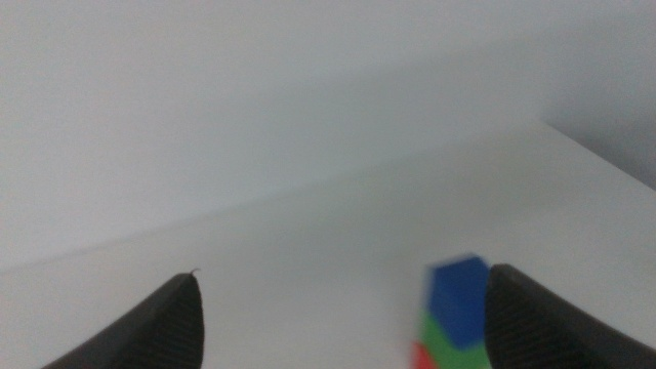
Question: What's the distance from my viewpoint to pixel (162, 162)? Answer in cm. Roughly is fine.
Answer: 61

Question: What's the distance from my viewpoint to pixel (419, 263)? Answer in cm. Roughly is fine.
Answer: 61

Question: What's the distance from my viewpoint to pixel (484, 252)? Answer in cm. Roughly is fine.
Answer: 62

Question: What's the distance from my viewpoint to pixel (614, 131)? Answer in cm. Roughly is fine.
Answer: 100

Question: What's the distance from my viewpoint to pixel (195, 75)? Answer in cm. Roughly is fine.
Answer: 57

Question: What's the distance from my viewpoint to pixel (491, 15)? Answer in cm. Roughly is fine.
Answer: 72

